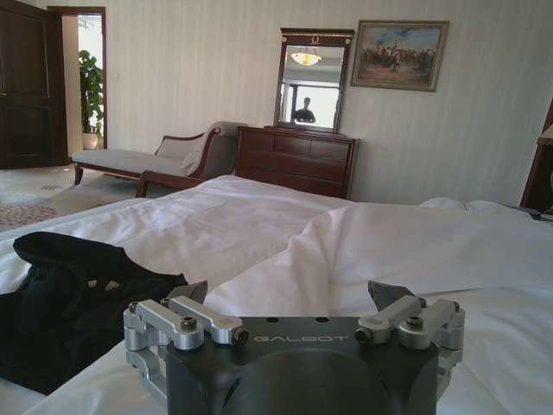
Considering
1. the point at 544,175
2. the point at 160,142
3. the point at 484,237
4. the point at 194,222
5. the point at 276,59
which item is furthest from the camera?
the point at 160,142

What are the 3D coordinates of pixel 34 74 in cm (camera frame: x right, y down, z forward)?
(-301.7, -172.2, 427.9)

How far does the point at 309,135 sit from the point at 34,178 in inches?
128.93

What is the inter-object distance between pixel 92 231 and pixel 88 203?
8.767ft

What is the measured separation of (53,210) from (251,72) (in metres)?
2.40

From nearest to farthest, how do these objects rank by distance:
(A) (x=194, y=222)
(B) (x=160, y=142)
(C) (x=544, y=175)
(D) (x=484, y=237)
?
(D) (x=484, y=237) < (A) (x=194, y=222) < (C) (x=544, y=175) < (B) (x=160, y=142)

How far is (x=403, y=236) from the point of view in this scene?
492mm

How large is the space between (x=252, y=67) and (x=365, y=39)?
3.925 feet

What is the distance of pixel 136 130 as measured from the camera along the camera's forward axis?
4.33 meters

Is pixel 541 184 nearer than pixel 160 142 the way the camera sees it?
Yes

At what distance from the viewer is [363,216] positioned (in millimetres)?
511

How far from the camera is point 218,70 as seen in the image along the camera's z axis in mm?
3818

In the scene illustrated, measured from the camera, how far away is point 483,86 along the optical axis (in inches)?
119.12

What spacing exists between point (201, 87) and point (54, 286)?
3.77m

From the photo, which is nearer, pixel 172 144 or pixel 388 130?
pixel 388 130

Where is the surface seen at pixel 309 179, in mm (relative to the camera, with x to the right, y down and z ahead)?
(364, -290, 3244)

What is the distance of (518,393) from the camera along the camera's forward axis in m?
0.35

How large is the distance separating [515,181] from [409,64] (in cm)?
146.6

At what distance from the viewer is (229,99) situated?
3.85 metres

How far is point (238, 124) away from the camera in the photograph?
341.1cm

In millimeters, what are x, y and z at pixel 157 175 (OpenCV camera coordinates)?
(-690, -210, 2046)

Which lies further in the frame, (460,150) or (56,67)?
(56,67)

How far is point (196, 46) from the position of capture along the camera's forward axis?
3.84m
